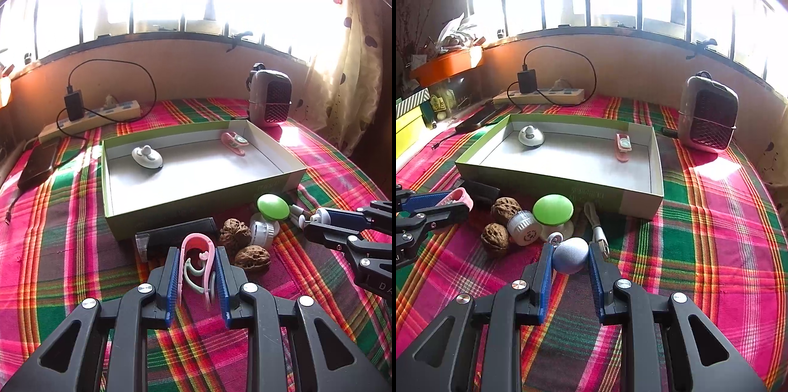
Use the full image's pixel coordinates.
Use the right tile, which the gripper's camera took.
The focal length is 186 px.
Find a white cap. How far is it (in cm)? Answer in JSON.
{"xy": [524, 228], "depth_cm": 14.5}
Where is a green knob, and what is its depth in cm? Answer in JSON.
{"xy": [552, 210], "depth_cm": 15.0}
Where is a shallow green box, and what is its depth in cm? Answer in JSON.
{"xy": [540, 177], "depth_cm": 17.7}
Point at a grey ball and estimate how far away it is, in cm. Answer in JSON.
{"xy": [570, 255], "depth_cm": 10.6}
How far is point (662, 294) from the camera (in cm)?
12.5
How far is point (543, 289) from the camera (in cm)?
7.7
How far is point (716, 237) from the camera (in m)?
0.153
